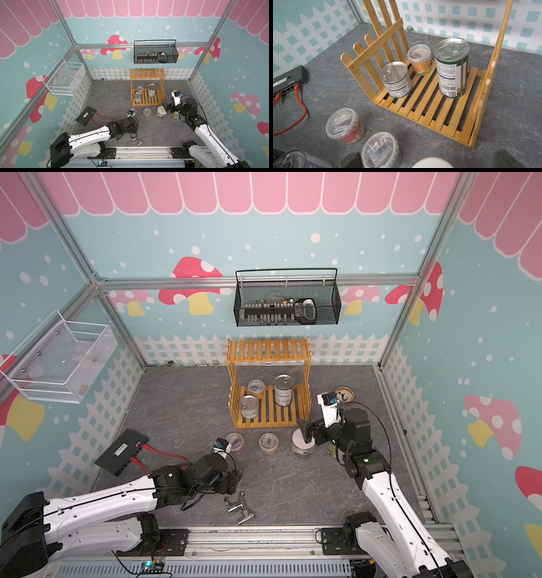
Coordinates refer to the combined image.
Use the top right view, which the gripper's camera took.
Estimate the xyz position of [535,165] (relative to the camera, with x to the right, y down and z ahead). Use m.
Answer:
(0.247, 0.147, 0.240)

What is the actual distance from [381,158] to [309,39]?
0.700 m

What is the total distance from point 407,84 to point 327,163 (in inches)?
9.97

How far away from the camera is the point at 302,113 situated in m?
0.504

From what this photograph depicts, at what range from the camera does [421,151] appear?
0.323 m

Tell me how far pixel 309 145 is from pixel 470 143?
0.414 meters

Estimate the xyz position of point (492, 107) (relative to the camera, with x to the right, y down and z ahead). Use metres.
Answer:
(0.218, 0.056, 0.334)

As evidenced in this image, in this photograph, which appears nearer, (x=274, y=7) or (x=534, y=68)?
(x=534, y=68)

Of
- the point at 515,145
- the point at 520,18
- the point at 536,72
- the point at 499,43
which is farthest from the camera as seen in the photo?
the point at 520,18

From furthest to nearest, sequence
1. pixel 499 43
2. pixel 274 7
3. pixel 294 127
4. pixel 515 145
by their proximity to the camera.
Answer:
1. pixel 274 7
2. pixel 294 127
3. pixel 515 145
4. pixel 499 43

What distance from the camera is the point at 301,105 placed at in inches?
20.60

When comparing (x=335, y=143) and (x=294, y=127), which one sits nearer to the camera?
(x=335, y=143)

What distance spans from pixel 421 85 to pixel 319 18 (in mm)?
639

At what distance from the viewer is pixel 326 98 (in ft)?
1.702

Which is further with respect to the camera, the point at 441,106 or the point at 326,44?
the point at 326,44

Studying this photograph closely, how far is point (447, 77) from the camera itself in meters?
0.312

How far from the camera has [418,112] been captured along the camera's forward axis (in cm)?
36.6

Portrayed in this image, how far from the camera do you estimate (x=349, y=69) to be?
0.343 meters

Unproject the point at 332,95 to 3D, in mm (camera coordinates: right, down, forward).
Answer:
(-249, 35, 521)

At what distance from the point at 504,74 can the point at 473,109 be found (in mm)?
163

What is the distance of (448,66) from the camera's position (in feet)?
0.935

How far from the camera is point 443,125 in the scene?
328mm

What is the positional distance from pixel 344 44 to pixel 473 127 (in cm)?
68.1
